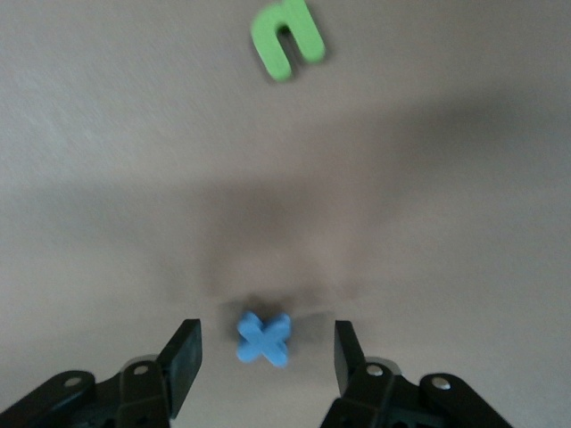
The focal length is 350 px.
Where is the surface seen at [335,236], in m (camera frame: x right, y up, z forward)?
(0.021, -0.008, 0.154)

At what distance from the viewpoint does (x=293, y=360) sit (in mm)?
170

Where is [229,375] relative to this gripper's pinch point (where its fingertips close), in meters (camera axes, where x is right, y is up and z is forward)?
(-0.019, -0.017, 0.009)

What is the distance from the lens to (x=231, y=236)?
0.155 m

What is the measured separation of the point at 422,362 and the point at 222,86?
15.7cm

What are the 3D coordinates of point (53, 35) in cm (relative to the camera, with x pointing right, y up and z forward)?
(-9.2, 7.2, 13.5)

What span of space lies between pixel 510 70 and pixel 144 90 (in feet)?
0.479

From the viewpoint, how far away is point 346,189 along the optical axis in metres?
0.148

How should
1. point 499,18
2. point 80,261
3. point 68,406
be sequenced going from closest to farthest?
point 68,406 → point 499,18 → point 80,261

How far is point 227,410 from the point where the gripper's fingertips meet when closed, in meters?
0.046

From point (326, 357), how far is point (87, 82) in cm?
16.2

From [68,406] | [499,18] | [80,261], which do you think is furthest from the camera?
[80,261]

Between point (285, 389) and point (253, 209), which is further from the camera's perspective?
point (285, 389)

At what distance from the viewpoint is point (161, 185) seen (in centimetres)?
14.9

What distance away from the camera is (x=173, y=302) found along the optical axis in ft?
0.537

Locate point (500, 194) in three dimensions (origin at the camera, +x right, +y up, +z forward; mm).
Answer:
(91, 10, 147)

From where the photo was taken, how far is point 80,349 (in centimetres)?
17.1

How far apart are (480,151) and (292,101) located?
81 mm

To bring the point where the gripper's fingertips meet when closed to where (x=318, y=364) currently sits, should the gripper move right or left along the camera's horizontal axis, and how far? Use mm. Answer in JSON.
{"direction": "right", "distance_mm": 25}

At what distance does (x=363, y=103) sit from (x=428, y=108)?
0.026 metres

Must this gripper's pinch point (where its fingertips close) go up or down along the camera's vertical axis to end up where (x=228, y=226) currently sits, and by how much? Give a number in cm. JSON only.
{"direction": "up", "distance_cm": 5.9}

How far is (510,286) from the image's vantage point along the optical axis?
158 millimetres

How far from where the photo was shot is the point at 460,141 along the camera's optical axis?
0.466ft

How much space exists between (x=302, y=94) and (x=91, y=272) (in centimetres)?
12.5

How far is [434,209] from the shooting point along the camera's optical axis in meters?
0.150

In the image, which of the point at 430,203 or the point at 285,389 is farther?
the point at 285,389

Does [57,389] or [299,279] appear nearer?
[57,389]
